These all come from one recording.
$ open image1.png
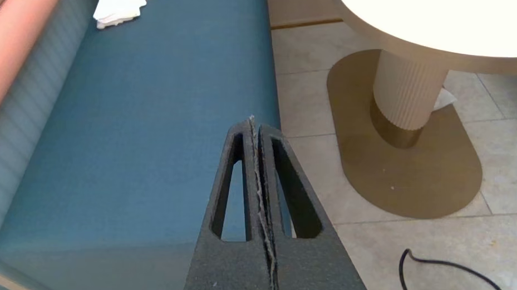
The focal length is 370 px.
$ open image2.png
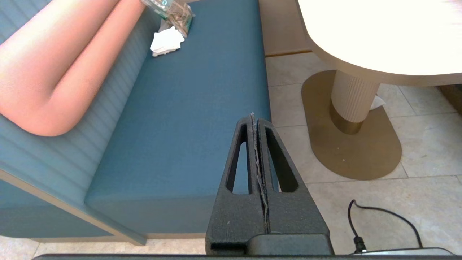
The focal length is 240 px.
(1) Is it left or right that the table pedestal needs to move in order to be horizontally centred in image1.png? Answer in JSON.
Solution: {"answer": "left"}
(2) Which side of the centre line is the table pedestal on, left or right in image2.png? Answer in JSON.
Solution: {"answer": "right"}
